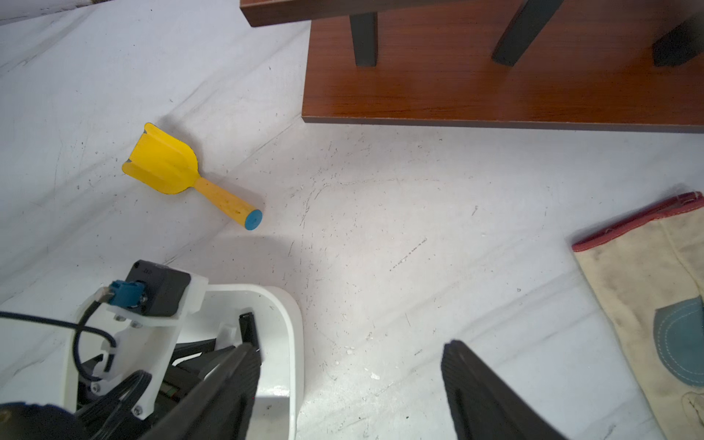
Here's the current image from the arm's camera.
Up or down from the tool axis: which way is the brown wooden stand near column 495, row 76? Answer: Up.
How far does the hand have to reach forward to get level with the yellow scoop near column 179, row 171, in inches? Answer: 10.0 in.
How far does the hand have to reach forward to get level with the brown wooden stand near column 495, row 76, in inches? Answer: 10.0 in.
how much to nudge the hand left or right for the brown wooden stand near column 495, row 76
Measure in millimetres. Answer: Right by 165 mm.
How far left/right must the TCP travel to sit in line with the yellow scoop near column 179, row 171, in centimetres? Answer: Left by 22.8 cm.
